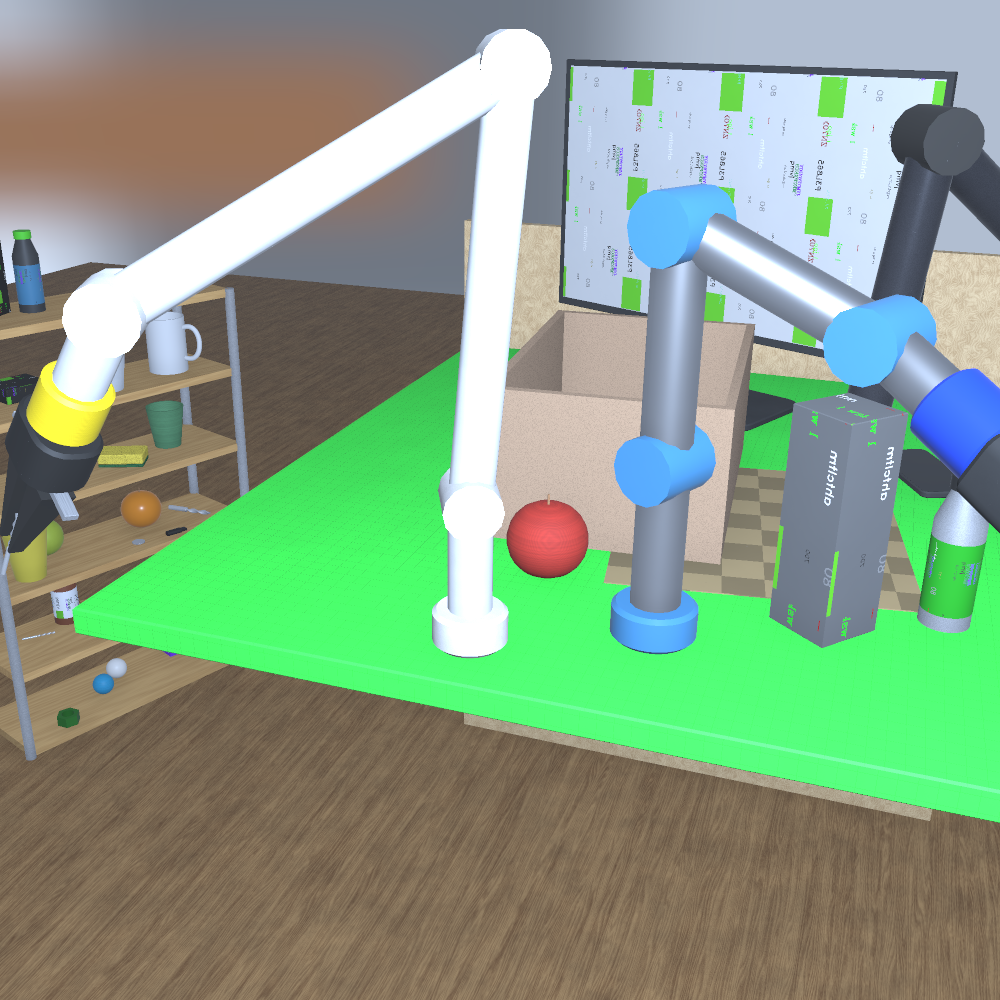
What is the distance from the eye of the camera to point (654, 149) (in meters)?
1.665

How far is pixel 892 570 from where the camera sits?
3.913 ft

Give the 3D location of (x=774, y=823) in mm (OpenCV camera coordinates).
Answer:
(495, 584, 2062)

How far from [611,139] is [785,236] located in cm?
32.5

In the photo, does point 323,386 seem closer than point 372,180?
No

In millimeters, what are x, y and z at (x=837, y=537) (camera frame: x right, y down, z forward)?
(294, 33, 996)

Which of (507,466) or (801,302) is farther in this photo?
(507,466)

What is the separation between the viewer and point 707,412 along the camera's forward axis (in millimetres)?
1144

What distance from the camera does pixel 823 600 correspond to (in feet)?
3.361

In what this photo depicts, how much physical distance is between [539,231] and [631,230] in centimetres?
103.9

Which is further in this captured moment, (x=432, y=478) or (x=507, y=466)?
(x=432, y=478)

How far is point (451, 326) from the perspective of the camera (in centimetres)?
551.2

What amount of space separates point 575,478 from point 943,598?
1.248ft

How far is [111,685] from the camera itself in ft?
7.848

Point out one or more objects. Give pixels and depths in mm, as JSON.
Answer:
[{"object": "phone", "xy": [925, 473], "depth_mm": 1440}, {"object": "bottle", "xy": [952, 565], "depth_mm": 1045}]

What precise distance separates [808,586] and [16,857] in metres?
1.530

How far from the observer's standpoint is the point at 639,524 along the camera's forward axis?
1006 millimetres

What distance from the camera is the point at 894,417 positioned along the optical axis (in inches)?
38.65
